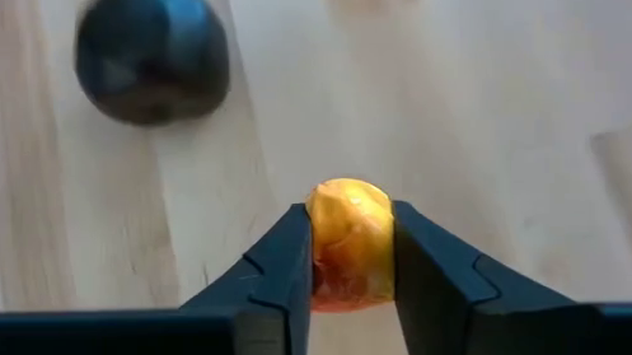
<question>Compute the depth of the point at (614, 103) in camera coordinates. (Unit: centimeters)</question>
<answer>16.9 cm</answer>
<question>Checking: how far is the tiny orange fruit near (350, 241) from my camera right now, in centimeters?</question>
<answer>9.4 cm</answer>
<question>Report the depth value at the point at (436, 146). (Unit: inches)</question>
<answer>6.8 in</answer>
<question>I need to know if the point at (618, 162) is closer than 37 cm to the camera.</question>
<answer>Yes</answer>
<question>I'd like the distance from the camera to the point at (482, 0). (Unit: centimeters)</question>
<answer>18.2 cm</answer>
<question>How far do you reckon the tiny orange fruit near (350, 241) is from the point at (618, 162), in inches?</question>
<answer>5.4 in</answer>
